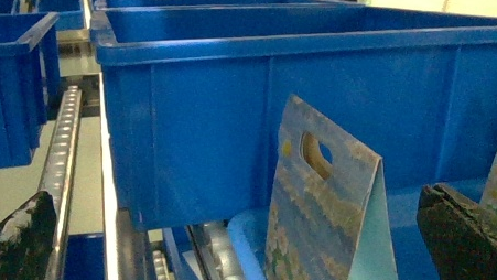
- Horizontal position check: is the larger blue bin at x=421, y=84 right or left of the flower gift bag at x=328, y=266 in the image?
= right
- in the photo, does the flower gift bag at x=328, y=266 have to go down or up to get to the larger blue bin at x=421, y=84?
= up
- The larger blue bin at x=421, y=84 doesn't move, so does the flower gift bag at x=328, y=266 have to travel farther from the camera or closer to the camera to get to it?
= farther
